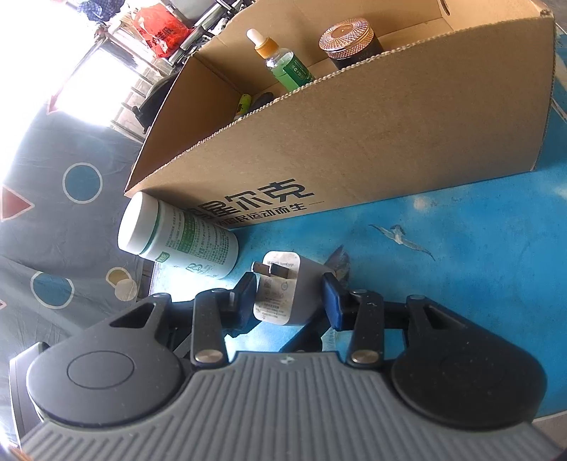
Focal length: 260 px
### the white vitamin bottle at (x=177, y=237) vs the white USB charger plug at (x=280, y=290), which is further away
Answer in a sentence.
Of the white vitamin bottle at (x=177, y=237) and the white USB charger plug at (x=280, y=290), the camera is farther from the white vitamin bottle.

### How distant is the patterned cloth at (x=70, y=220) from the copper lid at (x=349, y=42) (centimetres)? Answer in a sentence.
The 3D distance between the copper lid at (x=349, y=42) and the patterned cloth at (x=70, y=220) comes to 134.0 centimeters.

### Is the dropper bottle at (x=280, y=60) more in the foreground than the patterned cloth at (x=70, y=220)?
Yep

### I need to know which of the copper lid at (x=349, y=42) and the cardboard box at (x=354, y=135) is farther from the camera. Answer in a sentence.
As for the copper lid at (x=349, y=42) and the cardboard box at (x=354, y=135), the farther away is the copper lid.

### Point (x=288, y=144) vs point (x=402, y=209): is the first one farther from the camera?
Nope

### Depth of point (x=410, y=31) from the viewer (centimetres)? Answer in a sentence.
The camera is separated from point (x=410, y=31) by 22.2 centimeters.

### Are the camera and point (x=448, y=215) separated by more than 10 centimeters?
Yep

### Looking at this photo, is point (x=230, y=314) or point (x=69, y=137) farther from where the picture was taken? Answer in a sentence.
Of point (x=230, y=314) and point (x=69, y=137), the one farther from the camera is point (x=69, y=137).

